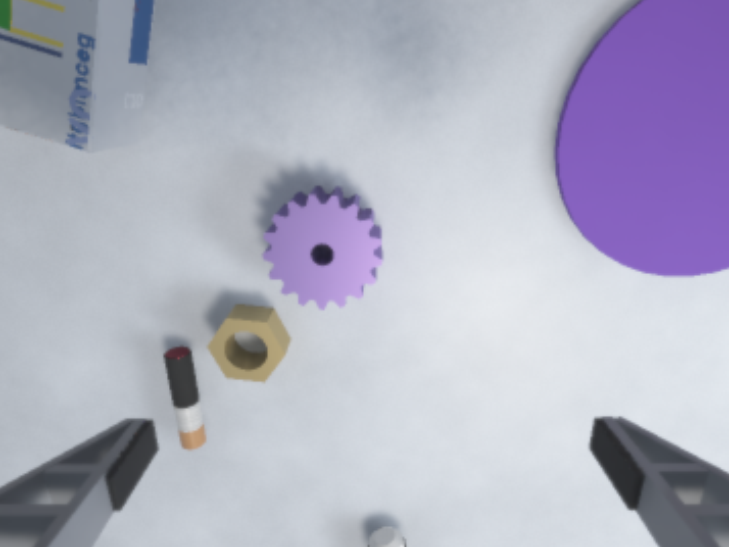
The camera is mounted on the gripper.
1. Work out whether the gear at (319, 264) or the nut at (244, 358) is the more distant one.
The farther one is the nut.
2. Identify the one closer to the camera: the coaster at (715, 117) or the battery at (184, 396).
The nearer one is the coaster.
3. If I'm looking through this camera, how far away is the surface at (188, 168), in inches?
Its depth is about 6.7 inches.
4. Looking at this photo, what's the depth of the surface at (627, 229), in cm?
I'd estimate 17.1 centimetres.
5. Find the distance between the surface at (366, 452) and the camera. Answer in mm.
About 211 millimetres from the camera.
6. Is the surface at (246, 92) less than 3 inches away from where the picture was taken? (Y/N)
N.
